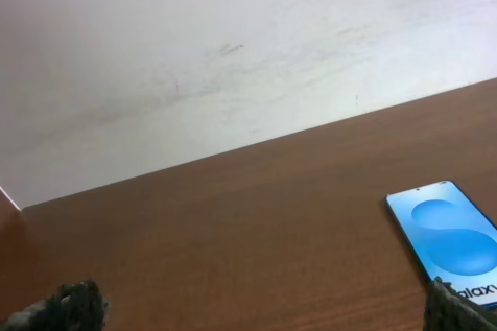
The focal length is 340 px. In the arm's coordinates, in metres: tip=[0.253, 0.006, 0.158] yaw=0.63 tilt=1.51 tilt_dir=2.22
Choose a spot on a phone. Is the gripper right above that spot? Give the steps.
Phone: pixel (468, 254)
Spot straight below the gripper: below the image
Error right in the image ≈ 0.126 m
Error up in the image ≈ 0.152 m
Image right, in the arm's axes = (cos(yaw), sin(yaw)) = (cos(0.63), sin(0.63)) = (0.808, 0.589)
Image up, in the arm's axes = (-sin(yaw), cos(yaw)) = (-0.589, 0.808)
Move = error right × image right + error up × image up = 0.126 × (0.808, 0.589) + 0.152 × (-0.589, 0.808) = (0.012, 0.197) m
Goal = tip + move = (0.253, 0.006) + (0.012, 0.197) = (0.265, 0.203) m
Distance to move = √(0.012² + 0.197²) = 0.197 m
Lined up (within 0.02 m)? 0.197 ≥ 0.02, so no
